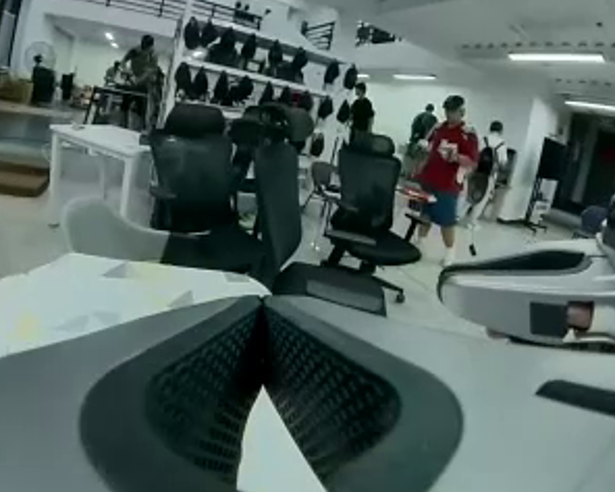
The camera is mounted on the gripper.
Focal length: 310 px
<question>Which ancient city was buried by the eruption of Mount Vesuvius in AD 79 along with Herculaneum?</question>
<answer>The city of Pompeii was buried by that eruption.</answer>
<question>How far back from the lens is the point at x=67, y=306? No need to be exact. Tell me briefly.</question>
<answer>Estimated at 0.5 m.</answer>
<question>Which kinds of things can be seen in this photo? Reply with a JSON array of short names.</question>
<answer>["office chairs", "people", "white table", "wall shelves with dark items", "fan", "ceiling lights", "railing"]</answer>
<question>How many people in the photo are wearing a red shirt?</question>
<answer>One person is wearing a red shirt.</answer>
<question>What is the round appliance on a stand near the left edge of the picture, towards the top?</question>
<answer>An electric fan</answer>
<question>What distance separates the spot at x=279, y=200 from the camera? No need to be exact. Tell me briefly.</question>
<answer>About 1.2 m.</answer>
